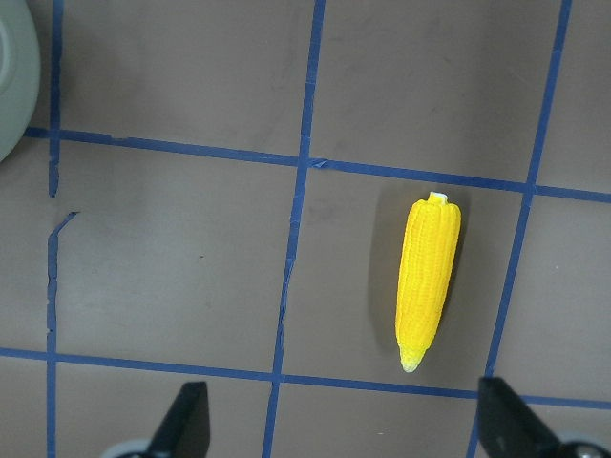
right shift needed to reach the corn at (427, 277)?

yes

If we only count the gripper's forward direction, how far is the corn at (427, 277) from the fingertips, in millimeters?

269 millimeters forward.

